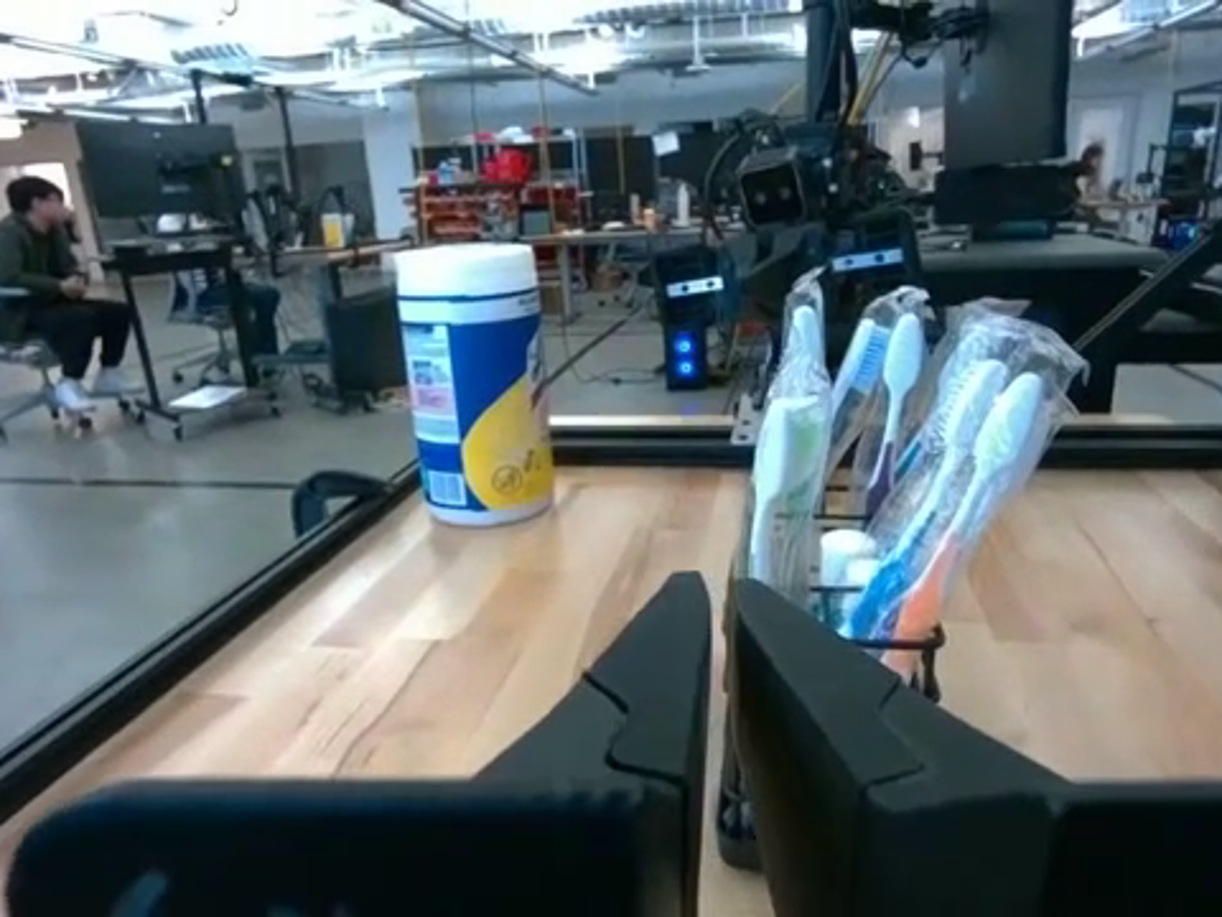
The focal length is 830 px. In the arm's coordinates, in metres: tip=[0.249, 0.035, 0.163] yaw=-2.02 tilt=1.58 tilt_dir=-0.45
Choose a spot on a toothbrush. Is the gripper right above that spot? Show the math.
Toothbrush: pixel (902, 360)
Where the gripper would land: below the image
Error right in the image ≈ 0.098 m
Error up in the image ≈ 0.241 m
Image right, in the arm's axes = (cos(yaw), sin(yaw)) = (cos(-2.02), sin(-2.02)) = (-0.434, -0.901)
Image up, in the arm's axes = (-sin(yaw), cos(yaw)) = (0.901, -0.434)
Move = error right * image right + error up * image up = 0.098 * (-0.434, -0.901) + 0.241 * (0.901, -0.434) = (0.175, -0.193) m
New position = tip + move = (0.249, 0.035) + (0.175, -0.193) = (0.424, -0.158) m
Length of the move = sqrt(0.175^2 + (-0.193)^2) = 0.261 m
Lined up (within 0.02 m)? 0.261 >= 0.02, so no
